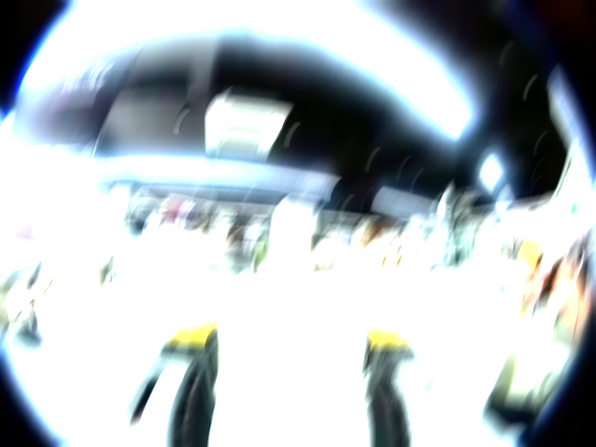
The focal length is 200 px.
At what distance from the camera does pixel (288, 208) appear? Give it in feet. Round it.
about 20 ft

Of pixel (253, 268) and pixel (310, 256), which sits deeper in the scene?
pixel (310, 256)

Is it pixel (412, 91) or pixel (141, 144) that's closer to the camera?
pixel (412, 91)

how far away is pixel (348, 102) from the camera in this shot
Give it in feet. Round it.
about 7 ft

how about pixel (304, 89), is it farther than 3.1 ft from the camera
yes

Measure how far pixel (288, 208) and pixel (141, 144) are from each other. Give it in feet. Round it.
about 15 ft

